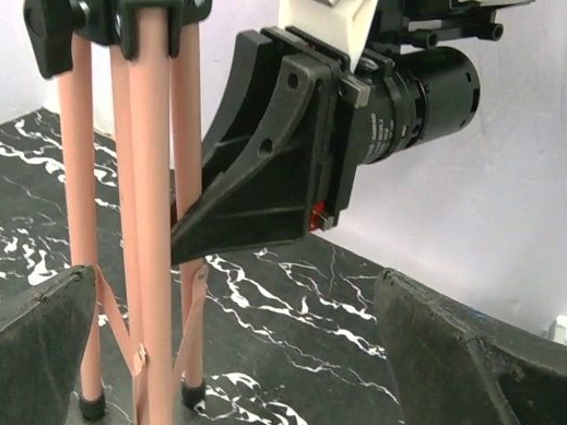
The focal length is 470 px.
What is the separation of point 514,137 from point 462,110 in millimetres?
185

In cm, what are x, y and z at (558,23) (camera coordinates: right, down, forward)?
(21.6, -14.9, 39.2)

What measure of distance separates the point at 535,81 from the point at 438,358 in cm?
38.4

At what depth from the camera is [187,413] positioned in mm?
364

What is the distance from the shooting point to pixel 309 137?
0.745 ft

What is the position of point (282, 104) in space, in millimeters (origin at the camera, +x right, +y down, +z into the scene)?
(-1, -50, 221)

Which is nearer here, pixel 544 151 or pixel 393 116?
pixel 393 116

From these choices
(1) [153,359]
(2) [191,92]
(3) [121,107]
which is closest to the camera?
(3) [121,107]

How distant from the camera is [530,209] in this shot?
1.546ft

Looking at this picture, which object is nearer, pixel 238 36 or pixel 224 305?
pixel 238 36

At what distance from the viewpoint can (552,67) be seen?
1.337 feet

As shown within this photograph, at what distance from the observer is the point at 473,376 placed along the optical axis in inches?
3.61

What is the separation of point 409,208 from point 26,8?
0.447m

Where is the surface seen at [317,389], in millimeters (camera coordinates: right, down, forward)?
(28, 151, 403)

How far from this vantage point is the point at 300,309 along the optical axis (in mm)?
471

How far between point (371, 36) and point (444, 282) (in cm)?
35.9

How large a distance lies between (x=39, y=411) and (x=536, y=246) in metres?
0.491

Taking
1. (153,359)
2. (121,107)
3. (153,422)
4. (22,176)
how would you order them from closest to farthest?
(121,107) → (153,359) → (153,422) → (22,176)

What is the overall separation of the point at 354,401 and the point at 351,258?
0.181 meters

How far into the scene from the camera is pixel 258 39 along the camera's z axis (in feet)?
0.769

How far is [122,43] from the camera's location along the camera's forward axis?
0.140 m

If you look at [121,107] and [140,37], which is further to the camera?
[121,107]

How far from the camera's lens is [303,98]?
0.691ft
